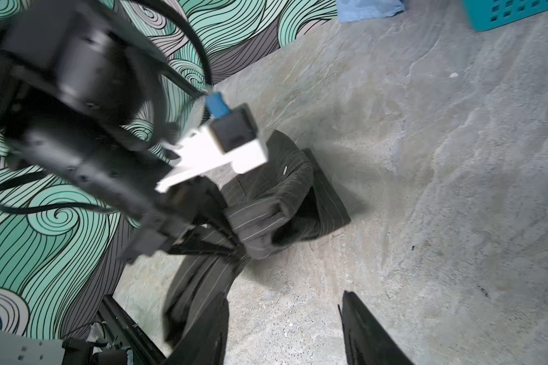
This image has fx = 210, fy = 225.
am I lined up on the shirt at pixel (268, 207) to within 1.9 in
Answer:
yep
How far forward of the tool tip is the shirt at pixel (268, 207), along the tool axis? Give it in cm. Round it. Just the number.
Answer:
11
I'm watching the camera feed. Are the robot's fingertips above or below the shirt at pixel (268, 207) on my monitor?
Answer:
below
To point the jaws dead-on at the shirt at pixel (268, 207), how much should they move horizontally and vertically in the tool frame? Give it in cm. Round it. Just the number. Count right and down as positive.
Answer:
(-1, 2)
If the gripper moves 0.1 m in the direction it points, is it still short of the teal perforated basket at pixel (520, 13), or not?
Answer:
yep
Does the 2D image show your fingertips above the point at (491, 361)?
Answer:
yep
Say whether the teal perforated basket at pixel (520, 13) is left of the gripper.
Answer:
nope
